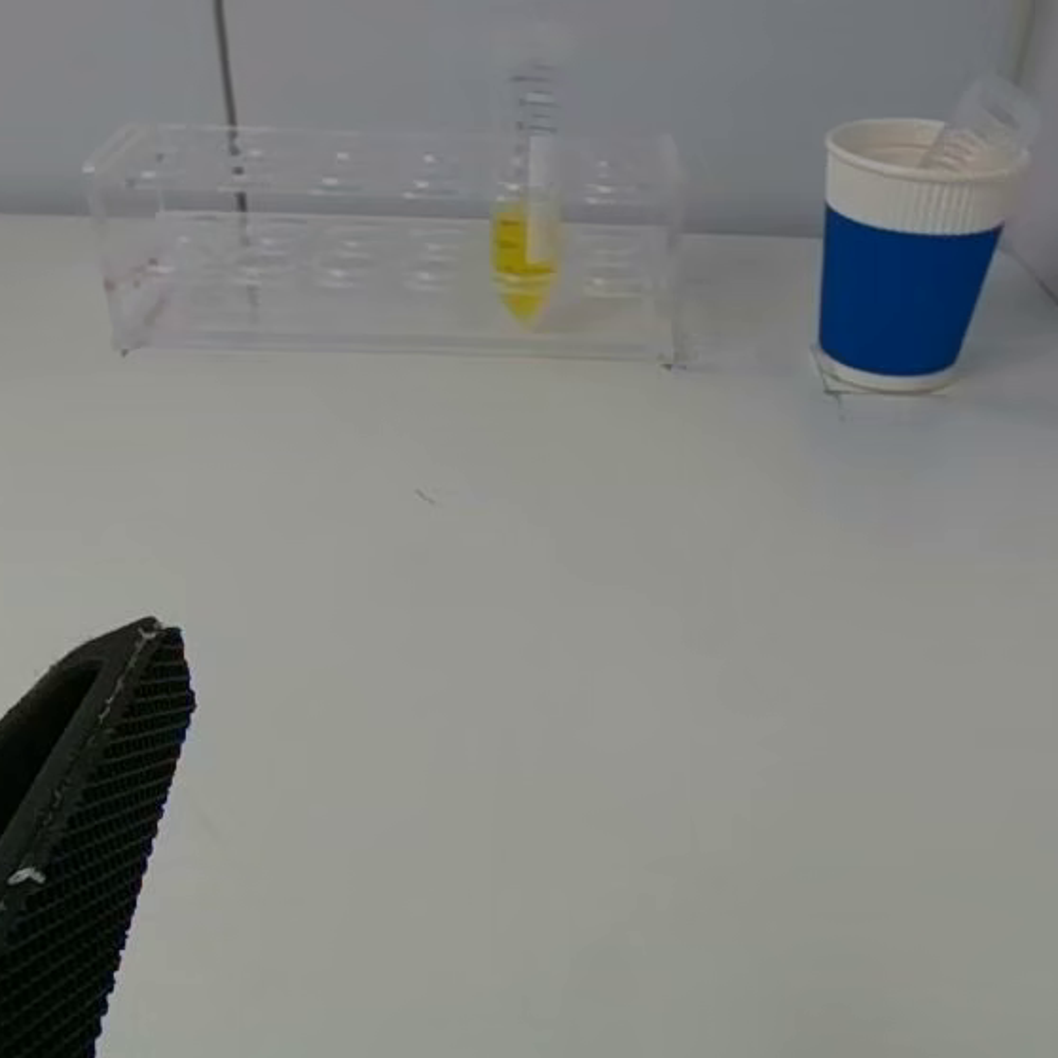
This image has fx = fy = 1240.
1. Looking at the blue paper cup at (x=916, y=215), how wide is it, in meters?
Approximately 0.063 meters.
